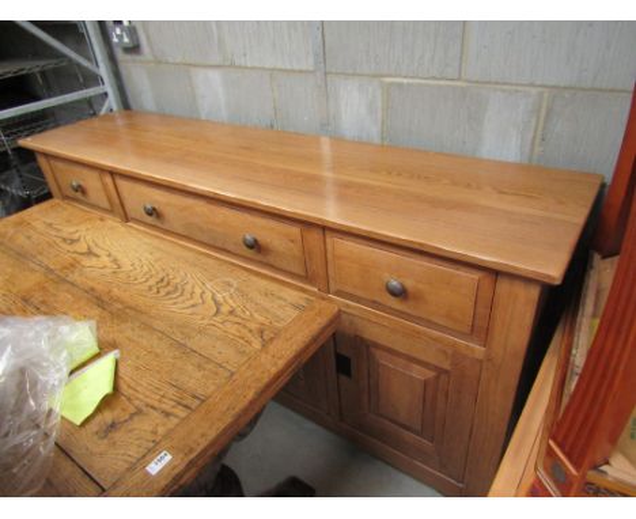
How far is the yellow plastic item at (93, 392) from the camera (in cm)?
75.8
